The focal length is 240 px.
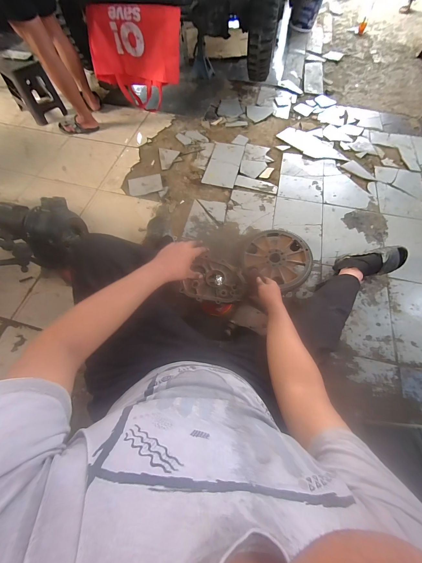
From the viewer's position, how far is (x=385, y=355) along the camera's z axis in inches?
35.74

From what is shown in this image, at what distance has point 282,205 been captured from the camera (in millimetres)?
1260

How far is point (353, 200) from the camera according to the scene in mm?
1268

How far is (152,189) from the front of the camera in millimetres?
1297

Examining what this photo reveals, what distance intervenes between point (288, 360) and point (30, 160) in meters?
1.605

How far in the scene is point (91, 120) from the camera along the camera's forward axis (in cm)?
139.5

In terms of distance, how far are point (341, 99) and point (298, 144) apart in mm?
628

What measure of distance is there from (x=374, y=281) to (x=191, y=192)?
3.232ft

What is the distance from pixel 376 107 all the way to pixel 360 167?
0.684 metres

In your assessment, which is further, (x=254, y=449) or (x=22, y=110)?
(x=22, y=110)

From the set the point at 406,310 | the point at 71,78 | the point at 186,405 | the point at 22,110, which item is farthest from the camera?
the point at 22,110

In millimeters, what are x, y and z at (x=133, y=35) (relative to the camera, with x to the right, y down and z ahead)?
(-371, -1185, 1149)

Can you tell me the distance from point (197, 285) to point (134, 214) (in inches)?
23.54

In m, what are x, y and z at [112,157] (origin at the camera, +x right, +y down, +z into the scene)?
(-0.574, -0.719, 1.387)

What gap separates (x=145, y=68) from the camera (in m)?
1.267

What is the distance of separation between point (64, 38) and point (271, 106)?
121.9cm

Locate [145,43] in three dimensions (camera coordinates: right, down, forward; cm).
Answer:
(-32.5, -117.6, 117.9)

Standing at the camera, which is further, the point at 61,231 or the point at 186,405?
the point at 61,231

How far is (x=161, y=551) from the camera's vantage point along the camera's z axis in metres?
0.155

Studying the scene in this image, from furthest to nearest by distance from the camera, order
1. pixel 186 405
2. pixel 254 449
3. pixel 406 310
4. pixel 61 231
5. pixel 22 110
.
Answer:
1. pixel 22 110
2. pixel 406 310
3. pixel 61 231
4. pixel 186 405
5. pixel 254 449

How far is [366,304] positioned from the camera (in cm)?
100.9

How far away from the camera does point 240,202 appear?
1.270 metres
